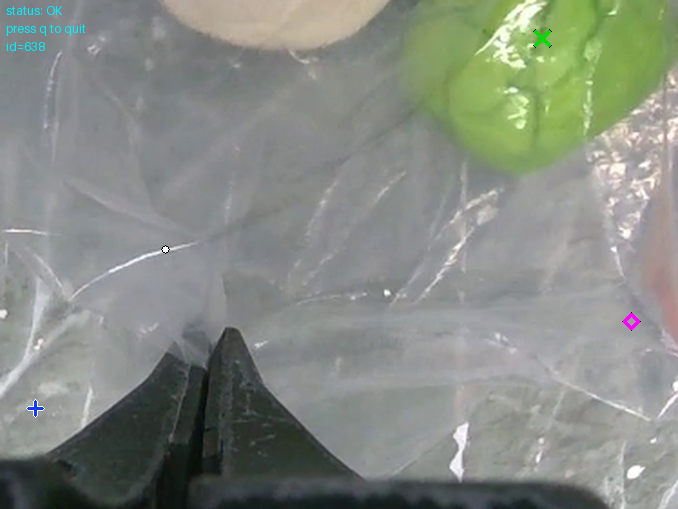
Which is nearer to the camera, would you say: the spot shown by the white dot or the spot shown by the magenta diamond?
spot shown by the white dot
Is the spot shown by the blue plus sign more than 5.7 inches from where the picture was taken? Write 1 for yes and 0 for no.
1
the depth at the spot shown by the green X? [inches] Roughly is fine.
8
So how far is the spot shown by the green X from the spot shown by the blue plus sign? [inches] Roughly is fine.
7
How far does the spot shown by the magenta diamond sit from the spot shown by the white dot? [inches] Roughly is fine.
7
